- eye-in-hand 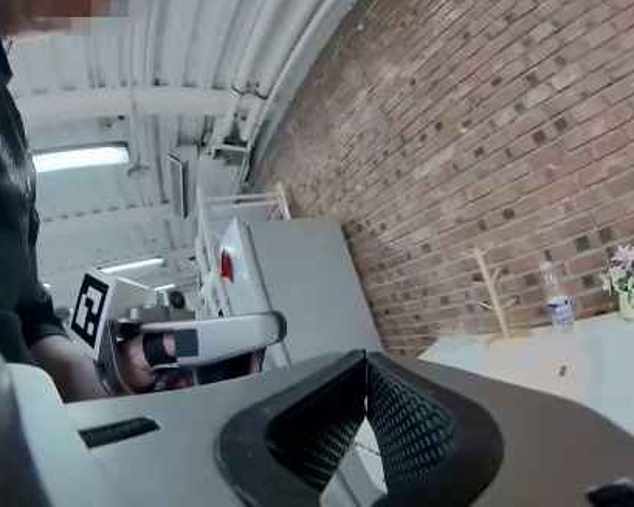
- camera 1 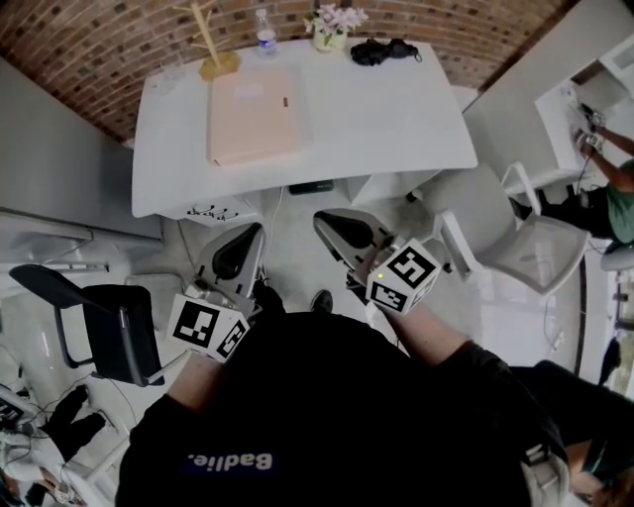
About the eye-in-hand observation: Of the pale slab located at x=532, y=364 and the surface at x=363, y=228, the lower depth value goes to the pale slab located at x=532, y=364.
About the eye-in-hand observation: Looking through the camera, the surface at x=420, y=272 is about 95.5 centimeters away.
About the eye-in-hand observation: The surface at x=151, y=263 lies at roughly 350.6 centimeters from the camera.
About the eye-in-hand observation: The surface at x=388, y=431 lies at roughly 8.5 centimeters from the camera.
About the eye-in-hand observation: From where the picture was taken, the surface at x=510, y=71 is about 45.6 centimeters away.
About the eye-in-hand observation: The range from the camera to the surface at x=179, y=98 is 149.5 centimeters.
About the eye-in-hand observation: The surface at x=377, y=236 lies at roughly 114.0 centimeters from the camera.
